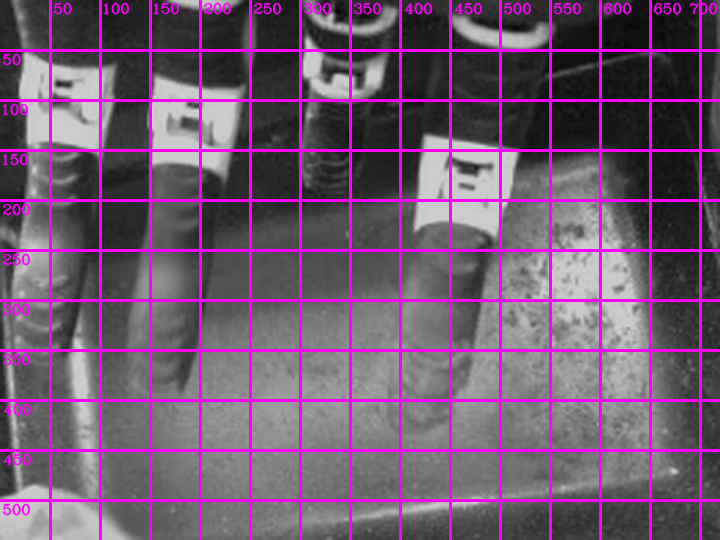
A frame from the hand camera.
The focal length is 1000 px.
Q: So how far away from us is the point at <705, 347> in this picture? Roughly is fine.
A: 32 cm
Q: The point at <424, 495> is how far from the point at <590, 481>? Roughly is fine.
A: 6 cm
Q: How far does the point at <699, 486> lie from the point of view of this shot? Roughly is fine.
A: 32 cm
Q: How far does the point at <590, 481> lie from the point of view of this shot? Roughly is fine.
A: 34 cm
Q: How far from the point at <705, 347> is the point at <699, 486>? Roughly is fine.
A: 5 cm
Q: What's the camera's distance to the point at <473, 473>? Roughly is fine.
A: 35 cm
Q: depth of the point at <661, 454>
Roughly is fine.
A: 33 cm
